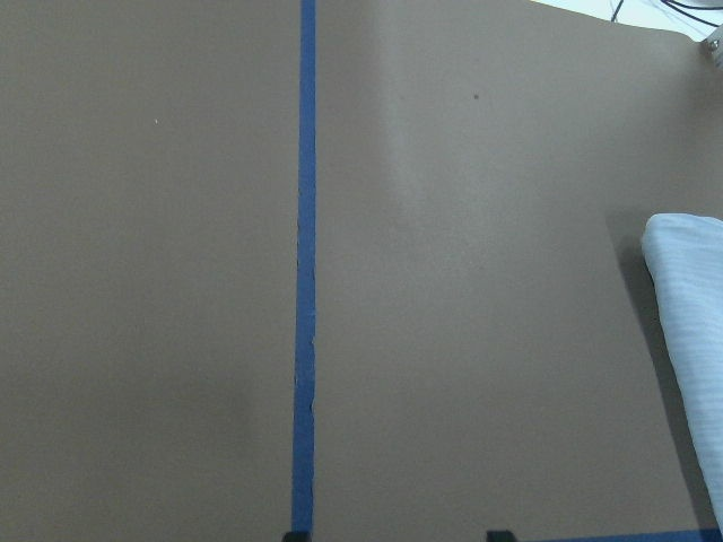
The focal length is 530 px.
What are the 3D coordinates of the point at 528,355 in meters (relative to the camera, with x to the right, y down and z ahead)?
(0.094, 0.046, 0.299)

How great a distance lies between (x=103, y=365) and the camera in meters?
0.234

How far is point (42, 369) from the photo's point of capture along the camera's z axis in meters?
0.226

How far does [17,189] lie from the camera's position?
25.5cm

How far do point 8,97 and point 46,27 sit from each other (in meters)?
0.053

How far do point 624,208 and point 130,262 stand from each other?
1.050 ft

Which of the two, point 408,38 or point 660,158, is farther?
point 660,158

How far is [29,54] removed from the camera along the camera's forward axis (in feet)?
0.938

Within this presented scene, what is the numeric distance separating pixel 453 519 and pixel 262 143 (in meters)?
0.225

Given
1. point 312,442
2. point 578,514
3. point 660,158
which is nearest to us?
point 312,442

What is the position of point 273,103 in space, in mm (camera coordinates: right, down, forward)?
(-53, -104, 319)

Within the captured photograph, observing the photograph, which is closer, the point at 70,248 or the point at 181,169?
the point at 70,248

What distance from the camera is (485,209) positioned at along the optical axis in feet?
1.090

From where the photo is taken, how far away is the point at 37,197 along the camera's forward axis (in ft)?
0.841

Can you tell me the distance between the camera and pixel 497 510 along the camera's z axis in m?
0.257

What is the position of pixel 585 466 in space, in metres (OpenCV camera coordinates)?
(0.119, 0.103, 0.280)

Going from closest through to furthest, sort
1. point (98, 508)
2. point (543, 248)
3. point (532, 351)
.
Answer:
1. point (98, 508)
2. point (532, 351)
3. point (543, 248)

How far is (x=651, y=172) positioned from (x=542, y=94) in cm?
10.0

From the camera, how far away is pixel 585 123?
39.3 cm

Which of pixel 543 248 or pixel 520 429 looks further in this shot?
pixel 543 248

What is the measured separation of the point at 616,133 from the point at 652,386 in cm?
19.4

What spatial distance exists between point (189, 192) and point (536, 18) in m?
0.323

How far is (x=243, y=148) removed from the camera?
30.0cm
